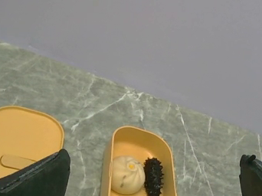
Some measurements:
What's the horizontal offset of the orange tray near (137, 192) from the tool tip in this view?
Just about 1.4 in to the left.

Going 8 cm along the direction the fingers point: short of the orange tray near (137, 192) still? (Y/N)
Y.

